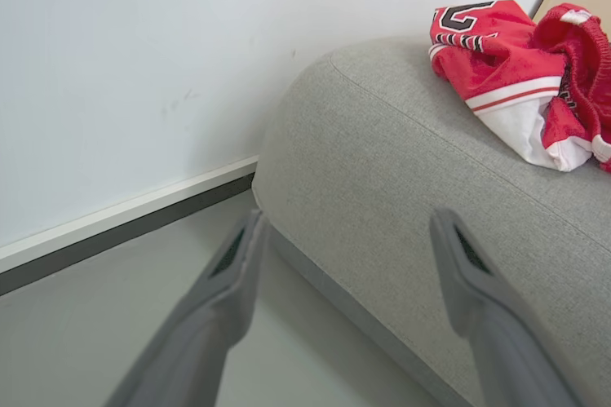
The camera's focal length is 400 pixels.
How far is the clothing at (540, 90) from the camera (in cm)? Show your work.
Actual span: about 13.1 cm
Opposite edges: (495, 133), (602, 33)
Span in the image = sqrt((602 - 495)^2 + (133 - 33)^2) = 146 px
Distance = focal length * actual span / span in the image = 400 * 13.1 / 146 = 35.9 cm
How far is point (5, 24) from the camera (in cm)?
30.3
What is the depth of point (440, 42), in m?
0.425
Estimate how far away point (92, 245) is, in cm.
50.9
